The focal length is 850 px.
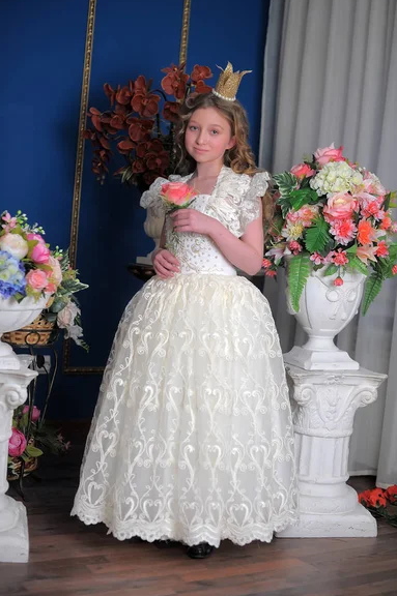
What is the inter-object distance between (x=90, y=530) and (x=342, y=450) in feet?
3.16

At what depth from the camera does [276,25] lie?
435 centimetres

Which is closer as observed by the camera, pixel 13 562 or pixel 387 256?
pixel 13 562

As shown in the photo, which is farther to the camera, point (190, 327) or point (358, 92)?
point (358, 92)

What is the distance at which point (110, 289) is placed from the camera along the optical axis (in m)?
4.33

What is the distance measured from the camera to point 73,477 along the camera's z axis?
3537 mm

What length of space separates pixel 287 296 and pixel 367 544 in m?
0.92

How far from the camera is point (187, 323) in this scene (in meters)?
2.70

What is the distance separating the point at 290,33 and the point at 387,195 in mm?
1393

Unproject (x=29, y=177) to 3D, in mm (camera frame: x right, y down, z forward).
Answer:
(-811, -579, 4088)

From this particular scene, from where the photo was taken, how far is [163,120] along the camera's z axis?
3615 mm

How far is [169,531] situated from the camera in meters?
2.62

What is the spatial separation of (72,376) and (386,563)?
2.00 meters

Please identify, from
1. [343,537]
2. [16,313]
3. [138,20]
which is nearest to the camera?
[16,313]

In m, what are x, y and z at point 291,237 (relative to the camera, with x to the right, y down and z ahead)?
(0.33, -0.22, 3.03)

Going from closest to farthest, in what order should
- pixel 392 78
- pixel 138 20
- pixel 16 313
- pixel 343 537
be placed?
pixel 16 313, pixel 343 537, pixel 392 78, pixel 138 20

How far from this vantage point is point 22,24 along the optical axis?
3.99 m

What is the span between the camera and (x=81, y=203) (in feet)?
13.8

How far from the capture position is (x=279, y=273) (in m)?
4.01

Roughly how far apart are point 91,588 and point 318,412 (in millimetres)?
1088

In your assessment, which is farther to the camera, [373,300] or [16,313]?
[373,300]

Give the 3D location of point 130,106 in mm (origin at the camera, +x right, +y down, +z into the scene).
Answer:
(-285, -802, 3555)

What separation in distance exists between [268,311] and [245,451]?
497mm
